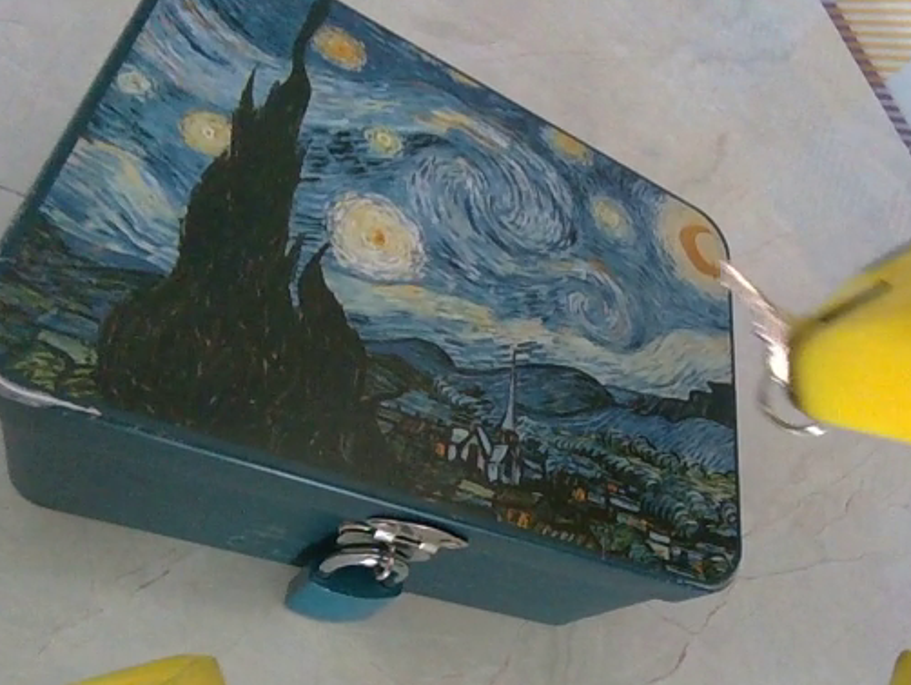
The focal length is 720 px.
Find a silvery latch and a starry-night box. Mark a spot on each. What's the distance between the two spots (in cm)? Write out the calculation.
Silvery latch: at (391, 540), depth ≈ 16.0 cm
Starry-night box: at (416, 293), depth ≈ 16.7 cm
Gap in the image plane ≈ 5.7 cm
Depth gap = 16.7 − 16.0 = 0.7 cm
Total distance = √(gap in the image plane² + depth gap²) = √(5.7² + 0.7²) = 5.7 cm
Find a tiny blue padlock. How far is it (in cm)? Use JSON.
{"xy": [336, 585], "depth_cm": 18.0}
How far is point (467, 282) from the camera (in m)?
0.176
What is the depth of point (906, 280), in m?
0.134
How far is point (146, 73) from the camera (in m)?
0.149
